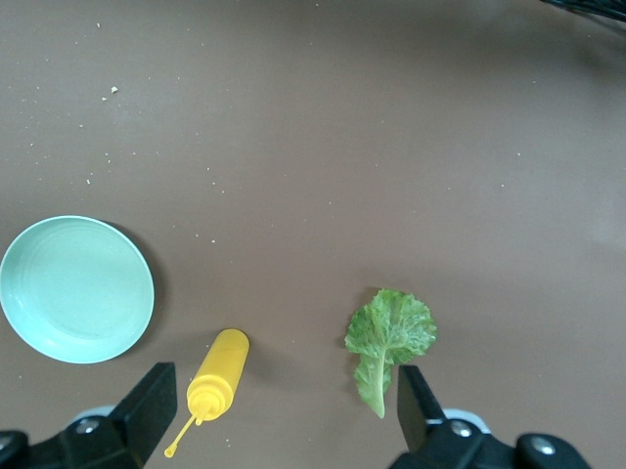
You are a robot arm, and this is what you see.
- depth of point (189, 68) (mm): 476
- distance between point (326, 317) and point (122, 339) (mm): 277
- point (305, 305) z distance from camera (mm): 524
- estimated 3D distance, point (189, 68) to point (13, 318) (mm): 398
- point (415, 24) → point (411, 15) length (mm): 13
- point (326, 317) camera depth (mm): 528
- depth reading for point (122, 339) (mm): 507
